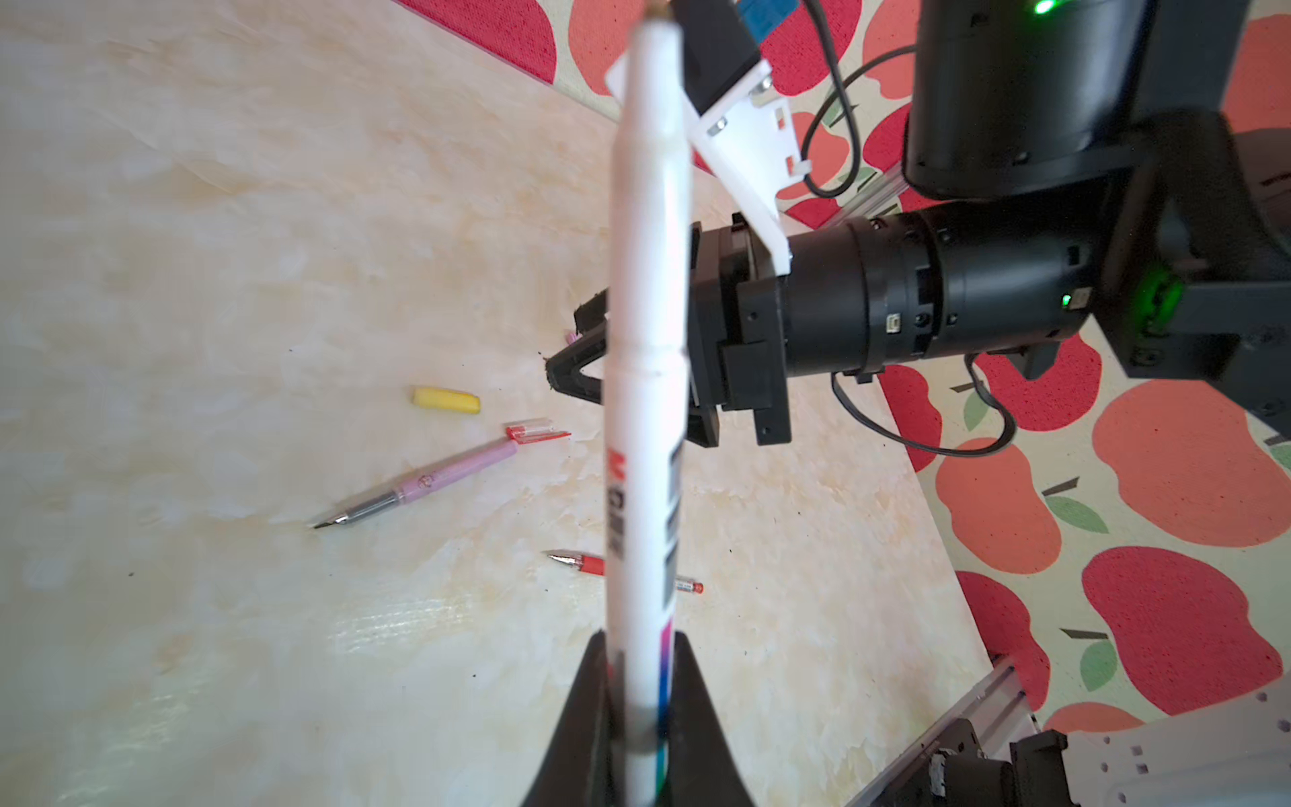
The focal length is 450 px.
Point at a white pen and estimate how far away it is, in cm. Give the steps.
Location: (656, 276)
Edges: (603, 403), (687, 406)
Size in the image = √((687 - 603)² + (406 - 403)²) = 84 px
Physical size ≈ 1.0 cm
Depth = focal length · physical size / size in the image = 450 · 1.0 / 84 = 5.4 cm
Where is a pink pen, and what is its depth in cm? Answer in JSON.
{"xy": [526, 432], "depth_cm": 33.3}
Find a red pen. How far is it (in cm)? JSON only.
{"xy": [589, 564], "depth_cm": 31.7}
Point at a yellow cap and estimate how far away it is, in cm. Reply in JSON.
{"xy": [427, 396], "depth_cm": 29.4}
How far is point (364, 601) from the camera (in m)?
0.241
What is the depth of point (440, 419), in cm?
30.2
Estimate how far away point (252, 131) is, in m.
0.301
